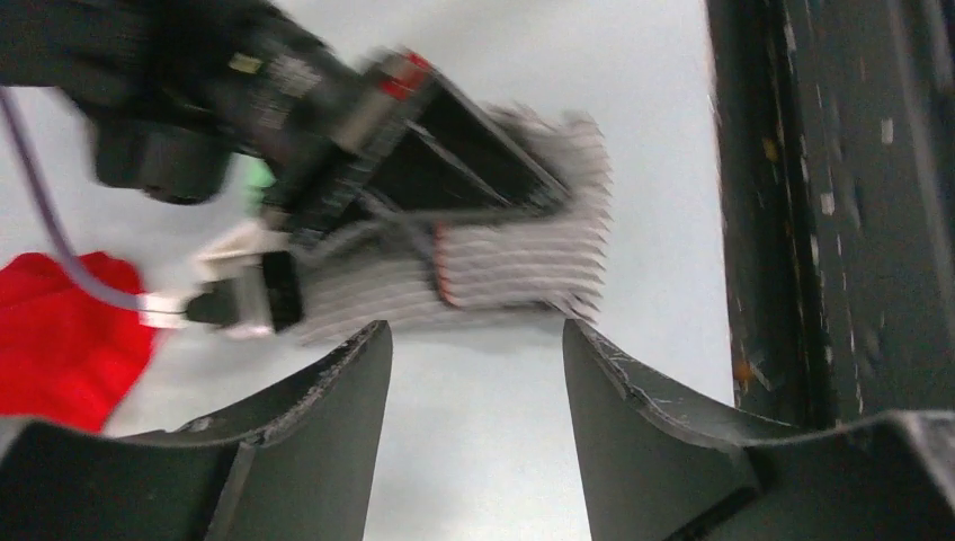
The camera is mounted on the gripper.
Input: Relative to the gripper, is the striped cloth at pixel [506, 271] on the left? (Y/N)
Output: N
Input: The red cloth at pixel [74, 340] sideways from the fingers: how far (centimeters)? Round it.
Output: left by 26 cm
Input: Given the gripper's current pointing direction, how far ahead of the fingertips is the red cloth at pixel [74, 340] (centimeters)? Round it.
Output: about 8 cm
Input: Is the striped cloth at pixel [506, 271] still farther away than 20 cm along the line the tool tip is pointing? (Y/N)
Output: N
